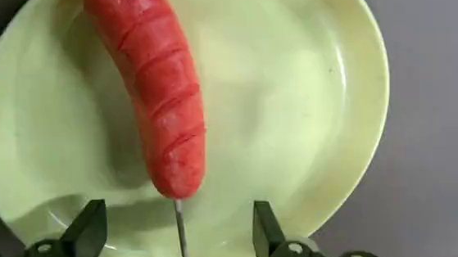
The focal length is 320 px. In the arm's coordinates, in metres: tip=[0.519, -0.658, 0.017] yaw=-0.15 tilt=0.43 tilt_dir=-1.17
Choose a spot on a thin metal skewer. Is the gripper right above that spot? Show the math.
Thin metal skewer: pixel (182, 245)
Spot straight below the gripper: (181, 213)
Error right in the image ~ -0.001 m
Error up in the image ~ -0.019 m
Image right, in the arm's axes = (cos(yaw), sin(yaw)) = (cos(-0.15), sin(-0.15)) = (0.989, -0.149)
Image up, in the arm's axes = (-sin(yaw), cos(yaw)) = (0.149, 0.989)
Move = error right * image right + error up * image up = -0.001 * (0.989, -0.149) + (-0.019) * (0.149, 0.989) = (-0.004, -0.019) m
New position = tip + move = (0.519, -0.658) + (-0.004, -0.019) = (0.515, -0.677) m
Distance to move = sqrt((-0.004)**2 + (-0.019)**2) = 0.019 m
Lined up (within 0.02 m)? 0.019 < 0.02, so yes
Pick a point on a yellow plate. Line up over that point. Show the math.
Yellow plate: pixel (278, 88)
Spot straight below the gripper: (181, 213)
Error right in the image ~ 0.055 m
Error up in the image ~ 0.052 m
Image right, in the arm's axes = (cos(yaw), sin(yaw)) = (cos(-0.15), sin(-0.15)) = (0.989, -0.149)
Image up, in the arm's axes = (-sin(yaw), cos(yaw)) = (0.149, 0.989)
Move = error right * image right + error up * image up = 0.055 * (0.989, -0.149) + 0.052 * (0.149, 0.989) = (0.062, 0.043) m
New position = tip + move = (0.519, -0.658) + (0.062, 0.043) = (0.581, -0.615) m
Distance to move = sqrt(0.062**2 + 0.043**2) = 0.075 m
Already lined up (within 0.02 m)? 0.075 >= 0.02, so no
